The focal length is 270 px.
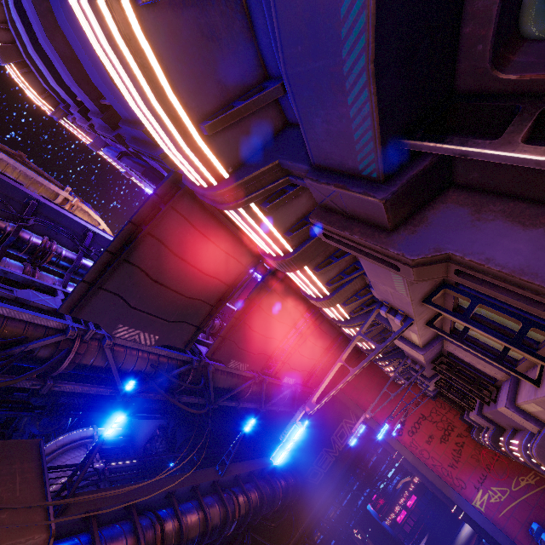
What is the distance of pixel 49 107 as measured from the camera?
37.8ft

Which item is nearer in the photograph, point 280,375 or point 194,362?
point 194,362

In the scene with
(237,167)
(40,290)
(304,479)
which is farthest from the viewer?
(304,479)

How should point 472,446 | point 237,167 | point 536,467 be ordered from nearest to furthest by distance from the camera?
1. point 237,167
2. point 536,467
3. point 472,446

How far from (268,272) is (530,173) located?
28.7 feet

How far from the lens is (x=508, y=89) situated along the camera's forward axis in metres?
1.47

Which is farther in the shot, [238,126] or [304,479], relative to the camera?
[304,479]

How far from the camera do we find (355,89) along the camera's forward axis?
4.90 ft

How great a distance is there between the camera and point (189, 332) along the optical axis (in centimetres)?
890

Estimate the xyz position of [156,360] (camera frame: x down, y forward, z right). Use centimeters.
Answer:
(348, 1075, -459)

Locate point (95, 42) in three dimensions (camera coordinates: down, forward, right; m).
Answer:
(-1.79, 2.12, -1.37)

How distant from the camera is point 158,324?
26.1 ft

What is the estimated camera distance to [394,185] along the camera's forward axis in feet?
6.03

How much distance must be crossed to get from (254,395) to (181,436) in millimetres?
13879

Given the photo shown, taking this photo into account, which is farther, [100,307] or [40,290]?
[40,290]

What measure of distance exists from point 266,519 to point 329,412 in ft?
30.0

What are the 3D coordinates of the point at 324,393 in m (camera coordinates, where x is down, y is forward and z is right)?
(10.19, 22.88, 4.40)

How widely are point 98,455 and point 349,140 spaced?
129 feet

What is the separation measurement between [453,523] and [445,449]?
89.7 ft

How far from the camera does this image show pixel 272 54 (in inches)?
88.9

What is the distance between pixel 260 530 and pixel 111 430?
63.1 ft

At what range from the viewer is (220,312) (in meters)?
18.0

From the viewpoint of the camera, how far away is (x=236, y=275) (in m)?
9.15
